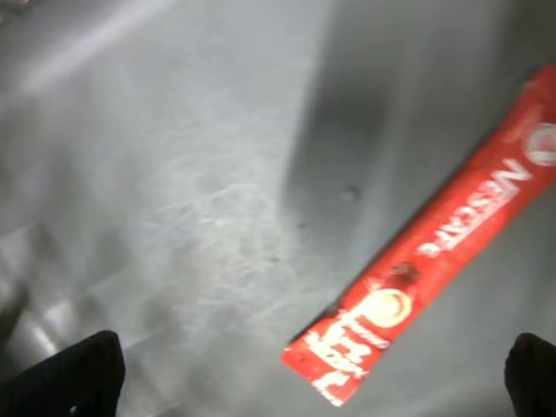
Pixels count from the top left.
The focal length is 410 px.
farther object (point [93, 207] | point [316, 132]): Point [93, 207]
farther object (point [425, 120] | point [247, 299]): Point [247, 299]
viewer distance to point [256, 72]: 16 cm
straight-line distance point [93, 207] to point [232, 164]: 7 cm
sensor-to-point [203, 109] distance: 16 cm
